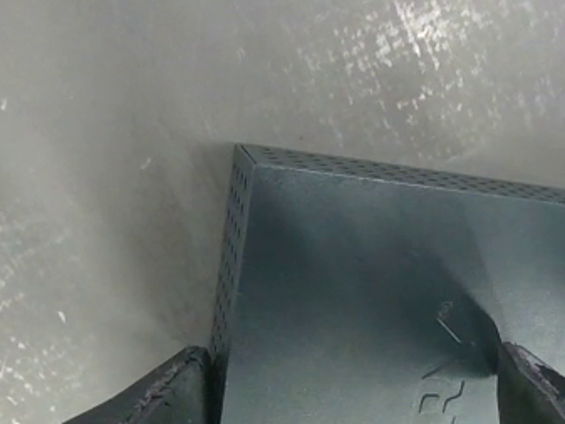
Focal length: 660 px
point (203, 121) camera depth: 14.4 cm
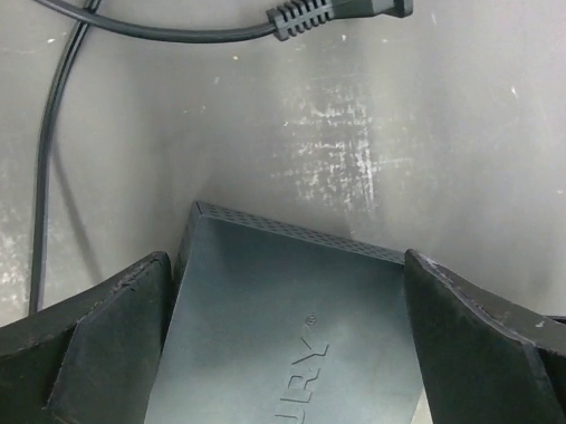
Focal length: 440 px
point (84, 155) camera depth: 14.1 cm
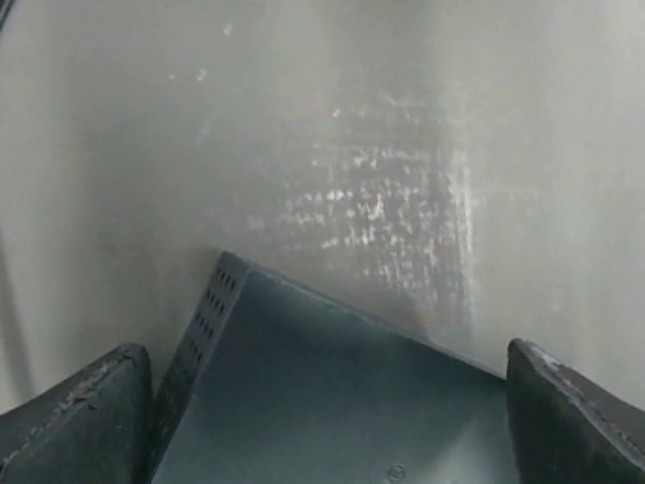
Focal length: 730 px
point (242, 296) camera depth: 13.1 cm
